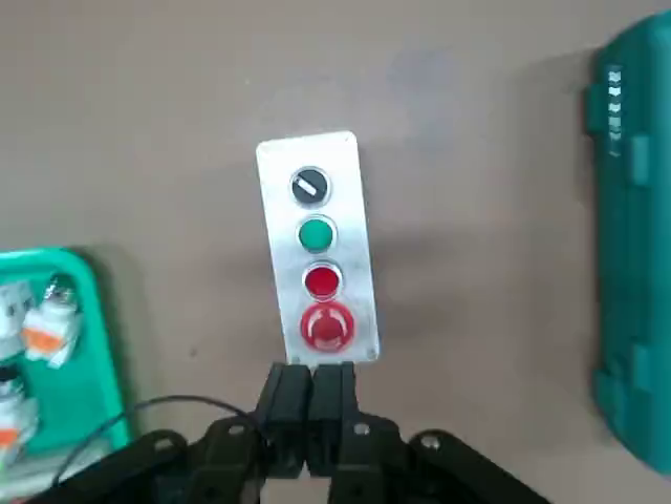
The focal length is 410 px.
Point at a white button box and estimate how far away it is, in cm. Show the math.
Pixel: (316, 247)
Opposite edges: (271, 256), (368, 244)
Size in the image = √((368 − 271)² + (256 − 244)²) = 98 px
True size ≈ 7.0 cm
Depth = focal length × true size ÷ size in the image = 410 × 7.0 ÷ 98 = 29.3 cm
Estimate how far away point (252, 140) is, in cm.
34.6
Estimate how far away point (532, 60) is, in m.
0.329
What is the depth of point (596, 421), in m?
0.387
